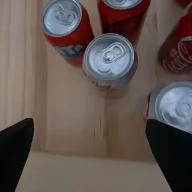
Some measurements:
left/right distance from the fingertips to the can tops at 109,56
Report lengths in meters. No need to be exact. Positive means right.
+0.03

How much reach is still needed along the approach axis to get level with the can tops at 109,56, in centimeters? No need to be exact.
10

